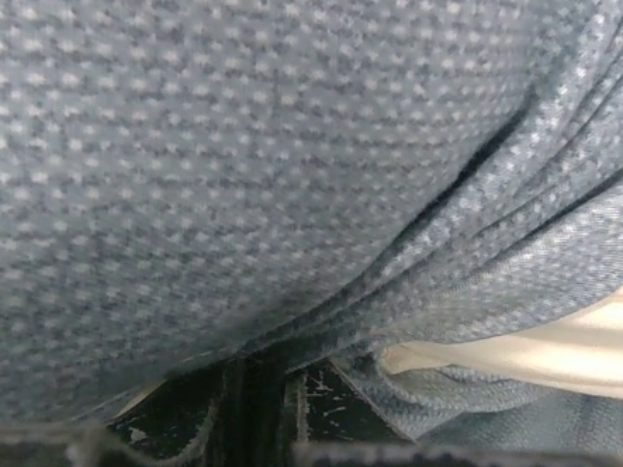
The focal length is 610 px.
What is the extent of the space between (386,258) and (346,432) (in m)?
0.029

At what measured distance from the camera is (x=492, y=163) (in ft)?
0.307

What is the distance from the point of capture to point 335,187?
0.267 ft

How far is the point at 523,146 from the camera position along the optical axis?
93 millimetres

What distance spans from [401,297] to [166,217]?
0.148ft

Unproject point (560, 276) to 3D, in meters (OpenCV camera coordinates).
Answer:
(0.044, 0.008, 0.107)

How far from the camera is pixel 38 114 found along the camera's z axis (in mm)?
64

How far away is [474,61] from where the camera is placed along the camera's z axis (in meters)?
0.082

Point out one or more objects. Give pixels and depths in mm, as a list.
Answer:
- pillowcase (127, 123): 68 mm

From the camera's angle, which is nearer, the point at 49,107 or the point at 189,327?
the point at 49,107

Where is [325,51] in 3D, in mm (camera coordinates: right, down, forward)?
(2, -22, 74)

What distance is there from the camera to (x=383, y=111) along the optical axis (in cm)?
7.9

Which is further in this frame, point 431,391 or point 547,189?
point 431,391

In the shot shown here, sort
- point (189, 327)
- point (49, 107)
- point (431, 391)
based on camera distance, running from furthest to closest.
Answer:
point (431, 391), point (189, 327), point (49, 107)

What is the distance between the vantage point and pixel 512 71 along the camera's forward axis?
0.286 feet

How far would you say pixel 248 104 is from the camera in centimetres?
7.2

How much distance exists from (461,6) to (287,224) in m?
0.036
